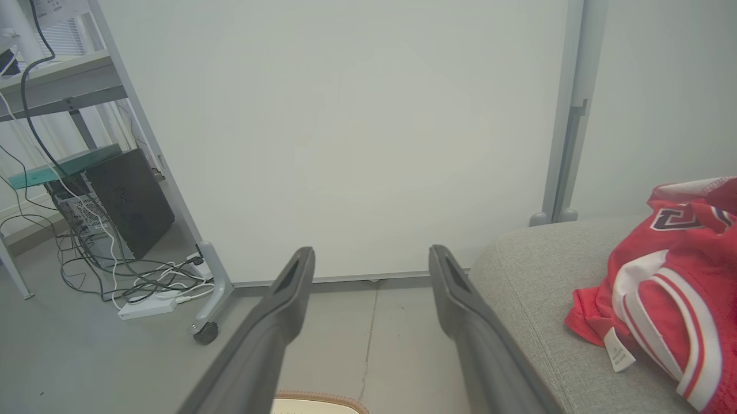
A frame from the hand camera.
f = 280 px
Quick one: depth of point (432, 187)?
approx. 71.7 cm
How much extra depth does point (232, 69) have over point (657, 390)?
approx. 40.3 cm
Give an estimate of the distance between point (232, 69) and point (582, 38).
approx. 73.1 cm
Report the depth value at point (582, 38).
approx. 54.1 cm
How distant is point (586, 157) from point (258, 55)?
approx. 77.9 cm
